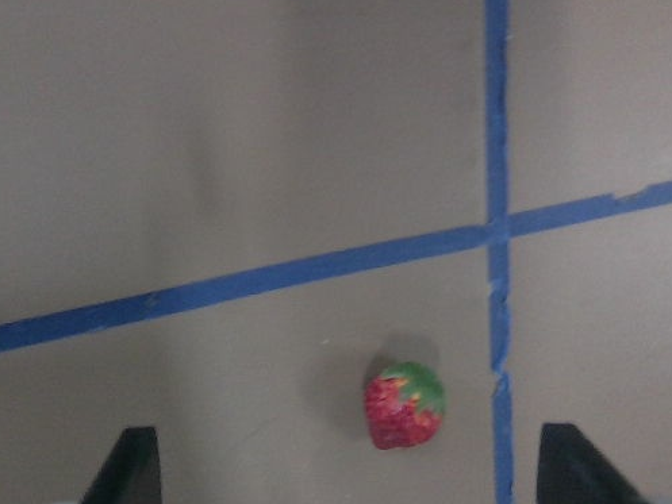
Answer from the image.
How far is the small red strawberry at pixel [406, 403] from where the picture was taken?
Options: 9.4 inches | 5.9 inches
9.4 inches
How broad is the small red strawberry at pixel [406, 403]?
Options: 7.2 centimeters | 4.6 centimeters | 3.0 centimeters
3.0 centimeters
